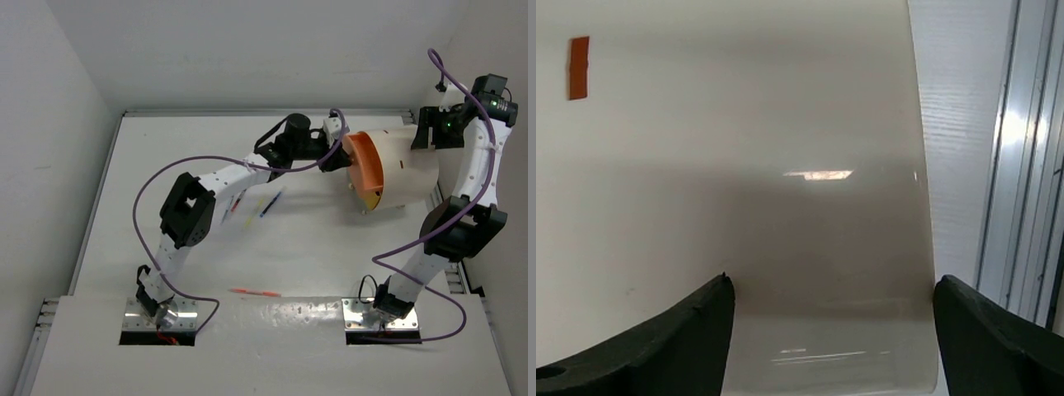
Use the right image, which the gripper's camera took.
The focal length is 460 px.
How much more distant than the surface at [754, 74] is the surface at [779, 377]? Give it in cm. Just the number.
2.7
Am I right that the cream drum located at [693, 143] is closer to the camera than the surface at [1029, 22], or not?
Yes
For this image, determine the depth of the surface at [555, 319]. Give it in cm. Just the number.
16.4
Find the distance between the cream drum located at [693, 143] and the surface at [779, 209]. Give it in cm. Just the number.
3.3
